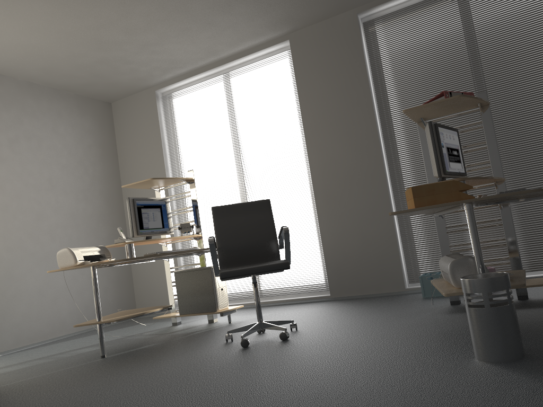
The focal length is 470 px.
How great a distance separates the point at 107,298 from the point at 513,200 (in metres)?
4.87

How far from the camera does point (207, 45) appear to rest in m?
5.27

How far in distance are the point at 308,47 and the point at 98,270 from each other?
12.1 ft

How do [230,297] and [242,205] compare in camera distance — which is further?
[230,297]

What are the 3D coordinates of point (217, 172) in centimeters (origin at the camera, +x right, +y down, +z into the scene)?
(-69, -39, 595)

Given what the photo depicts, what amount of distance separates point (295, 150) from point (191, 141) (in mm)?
1519

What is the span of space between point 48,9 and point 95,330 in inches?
139

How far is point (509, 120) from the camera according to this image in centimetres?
429

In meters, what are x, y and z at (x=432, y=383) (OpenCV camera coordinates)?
(0.65, 0.73, 1.90)

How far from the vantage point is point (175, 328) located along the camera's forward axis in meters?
4.67

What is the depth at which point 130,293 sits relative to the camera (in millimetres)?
6275

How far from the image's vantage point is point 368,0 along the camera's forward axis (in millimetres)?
4801

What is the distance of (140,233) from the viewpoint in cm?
438

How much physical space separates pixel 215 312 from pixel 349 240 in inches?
62.1

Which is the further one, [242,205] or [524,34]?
[524,34]

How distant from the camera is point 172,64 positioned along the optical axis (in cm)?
564

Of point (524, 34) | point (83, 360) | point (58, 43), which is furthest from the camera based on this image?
point (58, 43)

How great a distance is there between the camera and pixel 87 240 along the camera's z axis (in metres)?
5.82

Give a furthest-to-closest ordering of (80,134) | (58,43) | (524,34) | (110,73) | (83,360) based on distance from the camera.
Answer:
1. (80,134)
2. (110,73)
3. (58,43)
4. (524,34)
5. (83,360)

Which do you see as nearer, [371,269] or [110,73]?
[371,269]

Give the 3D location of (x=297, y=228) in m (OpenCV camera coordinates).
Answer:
(0.30, 0.29, 5.41)

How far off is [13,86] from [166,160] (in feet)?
6.27

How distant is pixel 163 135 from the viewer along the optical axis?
6206 millimetres
